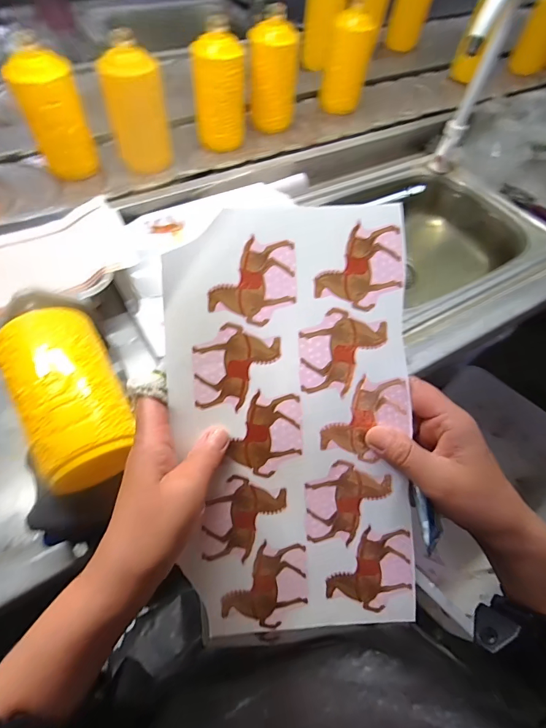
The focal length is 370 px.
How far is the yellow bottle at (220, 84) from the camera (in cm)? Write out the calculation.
Opposite edges: (217, 15), (216, 152)
Physical span ~ 25.4 cm
Apparent span = sqrt((217 - 216)**2 + (152 - 15)**2) = 137 px
Distance = focal length * physical span / apparent span = 370 * 25.4 / 137 = 68.6 cm
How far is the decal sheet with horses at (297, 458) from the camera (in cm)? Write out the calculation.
Opposite edges: (280, 206), (297, 628)
Physical span ~ 31.1 cm
Apparent span = sqrt((297 - 280)**2 + (628 - 206)**2) = 422 px
Distance = focal length * physical span / apparent span = 370 * 31.1 / 422 = 27.3 cm
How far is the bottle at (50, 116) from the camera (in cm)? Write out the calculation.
Opposite edges: (20, 38), (92, 177)
Physical span ~ 25.9 cm
Apparent span = sqrt((92 - 20)**2 + (177 - 38)**2) = 157 px
Distance = focal length * physical span / apparent span = 370 * 25.9 / 157 = 61.0 cm
